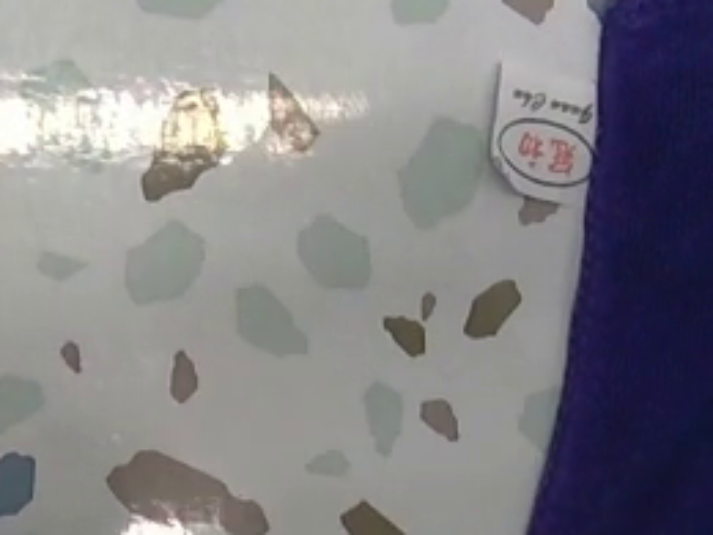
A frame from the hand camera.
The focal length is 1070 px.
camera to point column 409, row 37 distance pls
0.202 meters

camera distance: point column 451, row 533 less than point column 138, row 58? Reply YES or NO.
NO

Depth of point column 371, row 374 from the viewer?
0.199 meters

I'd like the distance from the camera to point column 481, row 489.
0.211 meters

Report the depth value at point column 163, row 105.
0.179 meters

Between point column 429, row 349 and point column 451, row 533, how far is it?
0.036 meters

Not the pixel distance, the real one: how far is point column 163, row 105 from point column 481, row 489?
0.095 meters

